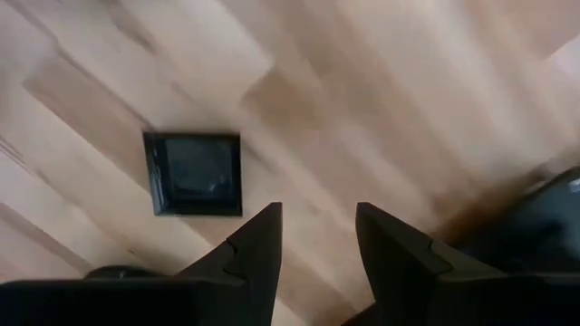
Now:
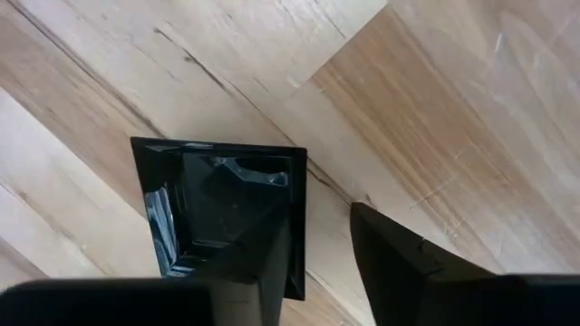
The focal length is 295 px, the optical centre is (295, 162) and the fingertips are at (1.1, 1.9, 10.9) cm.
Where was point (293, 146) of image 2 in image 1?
[232, 132]
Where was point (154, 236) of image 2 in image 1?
[152, 195]
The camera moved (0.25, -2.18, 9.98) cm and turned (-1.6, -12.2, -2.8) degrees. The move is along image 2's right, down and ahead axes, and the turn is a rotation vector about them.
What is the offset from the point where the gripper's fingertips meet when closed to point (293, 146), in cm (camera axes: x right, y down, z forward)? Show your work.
Same point in image 1: (232, 132)
Lens distortion: small
Without the rotation = (232, 132) rotated by (1.6, 12.2, 2.8) degrees = (297, 123)
Parallax in y = 123 − 146 = -23 px
Pixels from centre = 123 − 162 = -39 px
Depth = (focal length × move down − pixels from centre × move ahead) ÷ parallax = (295 × (-2.18) − (-39) × 9.98) ÷ (-23) = (-643.1 − (-389.22)) ÷ (-23) = -253.88 ÷ (-23) = 11.0 cm
Right of the camera = (x − centre x) × depth ÷ focal length = (293 − 295) × 11.0 ÷ 295 = -0.1 cm
Down from the camera = (y − centre y) × depth ÷ focal length = (146 − 162) × 11.0 ÷ 295 = -0.6 cm
Offset = (right, down, depth) − fingertips = (-0.1, -0.6, 11.0) − (1.1, 1.9, 10.9) = (-1.2, -2.5, 0.1) cm
Is that point where the fingertips would close? no
